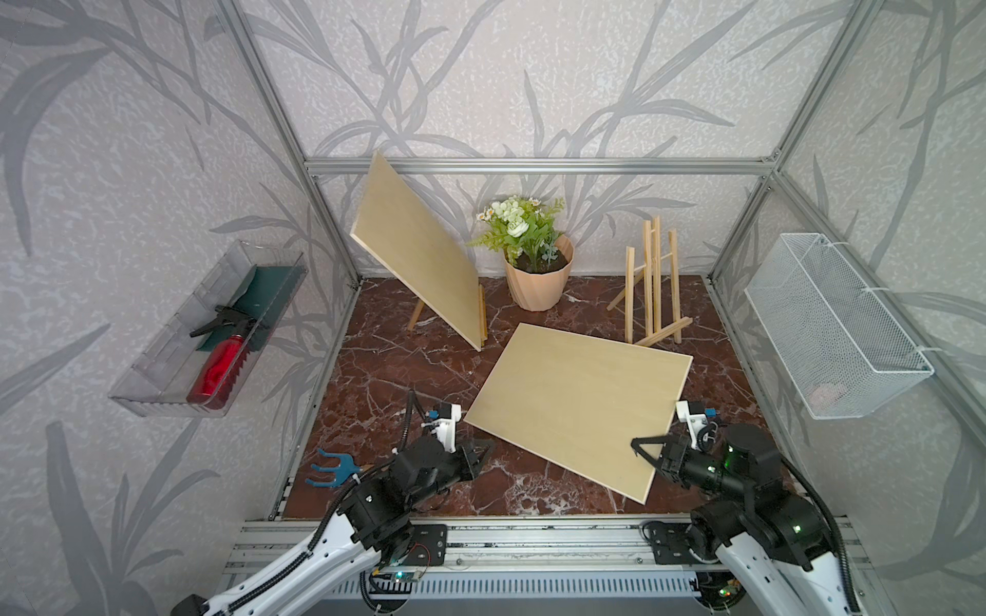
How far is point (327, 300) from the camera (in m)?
1.125
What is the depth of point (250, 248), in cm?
77.6
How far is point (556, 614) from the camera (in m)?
0.701
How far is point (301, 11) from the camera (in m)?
0.732
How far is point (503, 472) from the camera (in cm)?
84.8
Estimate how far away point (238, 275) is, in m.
0.765
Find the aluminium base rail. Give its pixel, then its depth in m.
(489, 568), 0.733 m
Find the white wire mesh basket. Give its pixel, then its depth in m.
(855, 359), 0.617 m
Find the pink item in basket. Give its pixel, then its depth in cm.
(821, 396), 72.7 cm
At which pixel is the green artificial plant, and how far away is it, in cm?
(527, 229), 93.3 cm
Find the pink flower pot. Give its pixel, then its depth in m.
(530, 291), 1.040 m
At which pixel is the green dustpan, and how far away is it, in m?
(261, 303), 0.726 m
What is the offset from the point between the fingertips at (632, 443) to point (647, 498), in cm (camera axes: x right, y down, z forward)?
0.8, 7.2, -5.8
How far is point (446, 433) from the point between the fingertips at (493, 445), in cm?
11.2
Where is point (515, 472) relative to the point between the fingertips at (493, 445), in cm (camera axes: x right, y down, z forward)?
4.5, 8.7, 7.3
